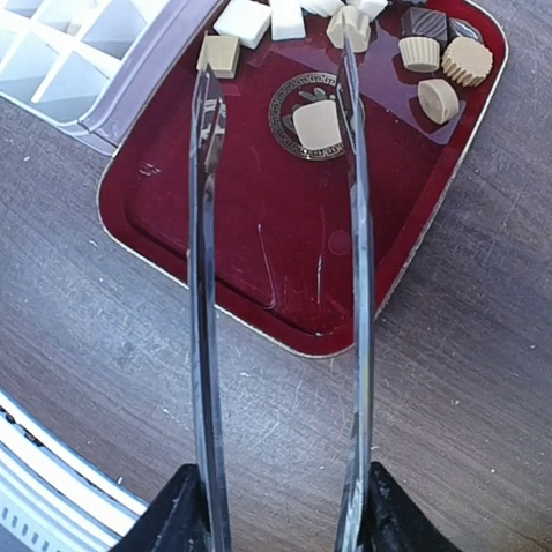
Operator: In which direction, right or left, would the white divided box at (50, 54) travel across the frame if it were taken away from the middle?
A) right B) left
Robot: B
Operator: What sign is the white divided box at (50, 54)'s horizontal offset from centre if rightward counts as positive, positive or negative?
A) negative B) positive
Robot: A
